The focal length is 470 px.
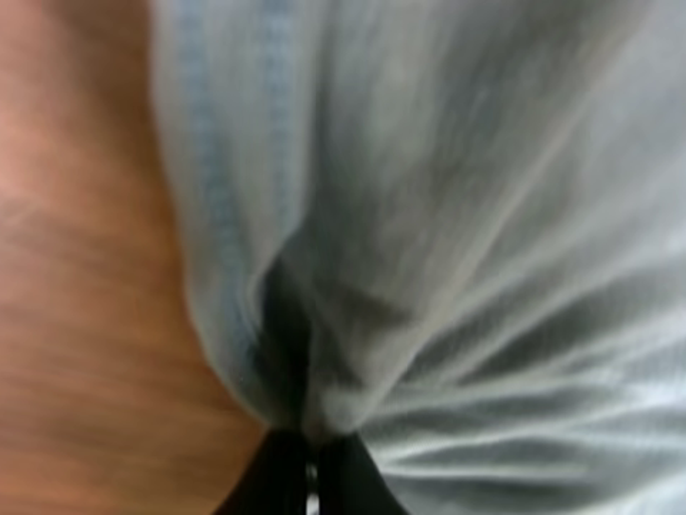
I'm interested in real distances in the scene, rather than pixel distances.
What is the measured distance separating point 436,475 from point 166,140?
10.9cm

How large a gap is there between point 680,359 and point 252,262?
11.9 centimetres

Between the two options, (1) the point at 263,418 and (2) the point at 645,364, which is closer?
(1) the point at 263,418

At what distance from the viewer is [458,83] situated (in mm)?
75

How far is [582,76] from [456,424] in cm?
7.9

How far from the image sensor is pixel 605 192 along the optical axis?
0.093 meters

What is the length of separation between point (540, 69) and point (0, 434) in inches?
4.49

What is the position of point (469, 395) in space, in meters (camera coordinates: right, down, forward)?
(0.029, 0.032, 0.109)

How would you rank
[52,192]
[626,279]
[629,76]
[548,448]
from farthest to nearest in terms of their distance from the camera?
[548,448] > [626,279] > [629,76] > [52,192]

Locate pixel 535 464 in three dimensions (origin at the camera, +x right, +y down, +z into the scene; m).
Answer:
(0.055, 0.059, 0.135)

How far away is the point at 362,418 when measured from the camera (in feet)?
0.334

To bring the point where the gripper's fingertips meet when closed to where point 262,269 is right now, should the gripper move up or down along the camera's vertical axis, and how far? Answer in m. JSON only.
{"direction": "up", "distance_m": 0.032}

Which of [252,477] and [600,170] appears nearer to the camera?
[252,477]

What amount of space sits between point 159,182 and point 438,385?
0.073 metres

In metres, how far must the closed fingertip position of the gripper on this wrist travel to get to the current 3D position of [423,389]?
0.026

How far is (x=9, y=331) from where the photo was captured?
0.069 meters

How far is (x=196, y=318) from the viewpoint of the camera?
76 mm

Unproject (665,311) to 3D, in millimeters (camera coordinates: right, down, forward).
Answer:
(77, 13, 115)

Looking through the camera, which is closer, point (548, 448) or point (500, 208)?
point (500, 208)

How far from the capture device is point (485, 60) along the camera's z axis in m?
0.075

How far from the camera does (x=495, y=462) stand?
0.423 ft

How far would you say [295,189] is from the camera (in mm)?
73

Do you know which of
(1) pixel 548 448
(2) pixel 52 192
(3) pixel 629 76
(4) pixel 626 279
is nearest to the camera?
(2) pixel 52 192

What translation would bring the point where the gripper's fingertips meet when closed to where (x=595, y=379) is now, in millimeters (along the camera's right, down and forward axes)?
(71, -3, 26)

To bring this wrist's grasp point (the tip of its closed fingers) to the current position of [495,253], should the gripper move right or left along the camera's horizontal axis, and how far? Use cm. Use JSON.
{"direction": "right", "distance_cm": 3.6}

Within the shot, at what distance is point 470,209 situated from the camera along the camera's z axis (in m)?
0.086

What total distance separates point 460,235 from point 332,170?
0.093 feet
